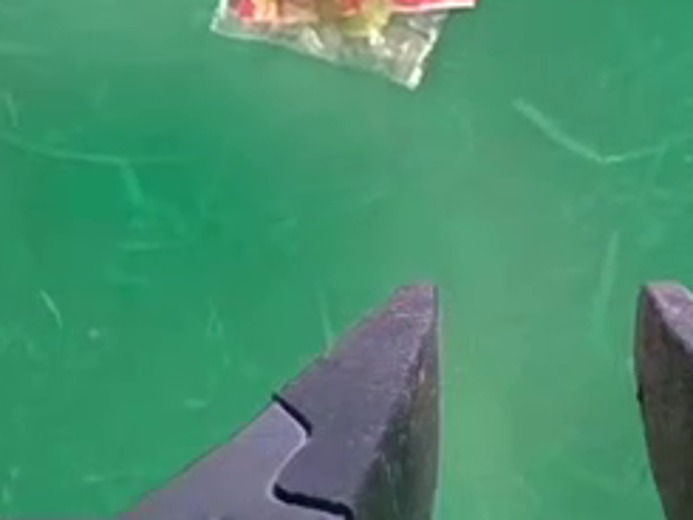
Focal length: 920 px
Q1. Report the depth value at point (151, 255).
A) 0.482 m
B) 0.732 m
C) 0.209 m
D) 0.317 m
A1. D

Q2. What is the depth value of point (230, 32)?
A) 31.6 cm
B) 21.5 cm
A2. A

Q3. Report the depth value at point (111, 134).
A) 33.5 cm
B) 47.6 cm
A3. A

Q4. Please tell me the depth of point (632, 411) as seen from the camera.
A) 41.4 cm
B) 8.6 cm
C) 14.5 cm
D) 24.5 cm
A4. D

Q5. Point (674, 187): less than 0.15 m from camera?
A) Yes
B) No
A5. B

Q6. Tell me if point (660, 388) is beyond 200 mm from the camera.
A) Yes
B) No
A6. B

